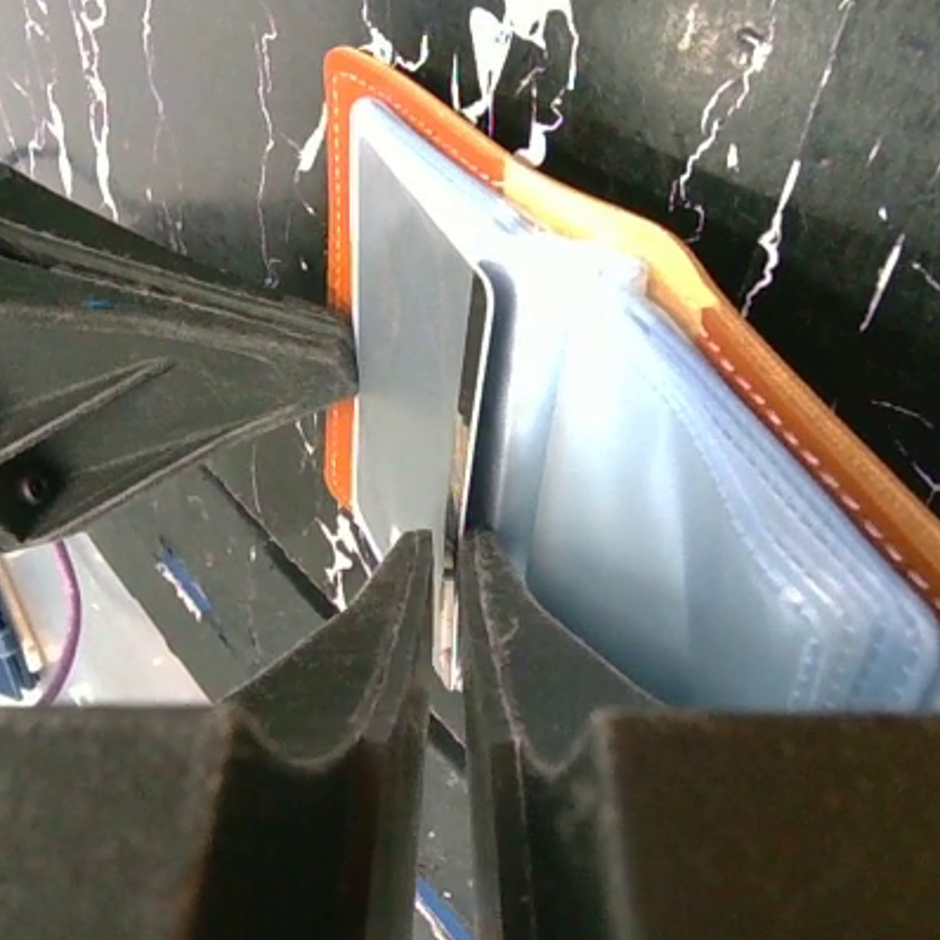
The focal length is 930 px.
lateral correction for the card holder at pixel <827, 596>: right
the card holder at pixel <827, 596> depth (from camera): 3.3 inches
